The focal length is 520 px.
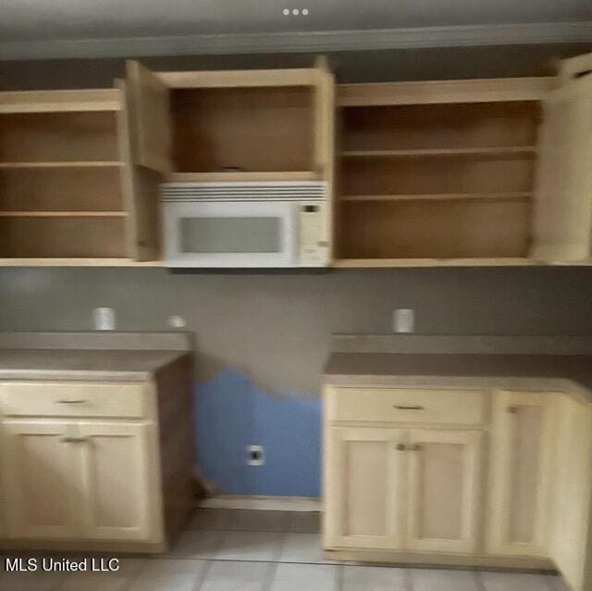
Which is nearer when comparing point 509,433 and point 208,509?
point 509,433

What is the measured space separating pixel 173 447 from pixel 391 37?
2147mm

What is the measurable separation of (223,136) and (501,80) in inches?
49.7

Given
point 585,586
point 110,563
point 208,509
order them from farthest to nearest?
point 208,509 > point 110,563 > point 585,586

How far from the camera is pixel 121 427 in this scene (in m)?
2.24

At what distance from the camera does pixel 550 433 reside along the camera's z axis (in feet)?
6.93

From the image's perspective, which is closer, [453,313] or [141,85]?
[141,85]

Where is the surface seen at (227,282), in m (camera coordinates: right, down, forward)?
(-0.35, -0.06, 2.64)

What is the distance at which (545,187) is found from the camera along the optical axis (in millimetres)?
2285

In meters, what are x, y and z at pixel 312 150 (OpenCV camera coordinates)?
(0.08, -0.69, 2.48)

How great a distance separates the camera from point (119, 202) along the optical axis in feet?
8.49

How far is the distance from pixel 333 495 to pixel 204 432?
2.75ft

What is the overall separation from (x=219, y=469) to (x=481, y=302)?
1.60 m

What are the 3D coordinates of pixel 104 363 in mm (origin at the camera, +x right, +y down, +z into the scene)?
(-866, 308, 2367)

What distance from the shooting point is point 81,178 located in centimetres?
259

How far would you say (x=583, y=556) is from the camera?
1935mm

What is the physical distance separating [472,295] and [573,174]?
707mm

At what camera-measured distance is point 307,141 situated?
2.48 metres

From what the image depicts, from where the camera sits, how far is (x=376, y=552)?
7.45 feet

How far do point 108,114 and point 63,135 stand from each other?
26 centimetres

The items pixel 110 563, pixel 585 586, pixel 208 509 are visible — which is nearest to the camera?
pixel 585 586

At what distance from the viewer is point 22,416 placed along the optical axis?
2.26 metres

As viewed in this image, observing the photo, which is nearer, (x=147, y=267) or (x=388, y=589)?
(x=388, y=589)
